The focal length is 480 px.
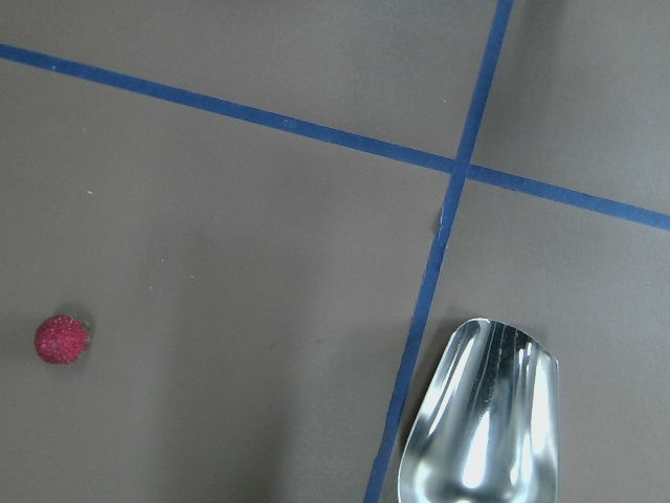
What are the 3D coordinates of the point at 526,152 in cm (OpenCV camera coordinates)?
(12.8, -6.6, 32.6)

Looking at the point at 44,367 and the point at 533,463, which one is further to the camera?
the point at 44,367

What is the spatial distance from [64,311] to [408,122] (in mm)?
267

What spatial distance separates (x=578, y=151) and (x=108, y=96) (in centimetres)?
32.0

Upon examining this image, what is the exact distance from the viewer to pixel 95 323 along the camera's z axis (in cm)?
33.0

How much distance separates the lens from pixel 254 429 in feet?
1.080

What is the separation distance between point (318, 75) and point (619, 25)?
0.205 metres

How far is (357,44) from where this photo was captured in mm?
327

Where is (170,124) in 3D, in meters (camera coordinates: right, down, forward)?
(-0.113, -0.085, 0.328)

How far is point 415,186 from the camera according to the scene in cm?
32.7

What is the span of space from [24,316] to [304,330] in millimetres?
192

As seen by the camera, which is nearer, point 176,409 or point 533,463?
point 533,463

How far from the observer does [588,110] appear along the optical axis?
325mm

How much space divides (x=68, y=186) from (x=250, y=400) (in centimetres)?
19.2

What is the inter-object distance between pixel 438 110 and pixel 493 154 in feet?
0.156

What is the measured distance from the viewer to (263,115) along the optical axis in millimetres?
327

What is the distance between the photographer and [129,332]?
1.082 ft

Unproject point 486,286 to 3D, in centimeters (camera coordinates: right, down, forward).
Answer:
(10.1, 2.5, 32.7)

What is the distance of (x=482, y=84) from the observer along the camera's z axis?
32.6 centimetres

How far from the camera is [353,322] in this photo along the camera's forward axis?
328 millimetres
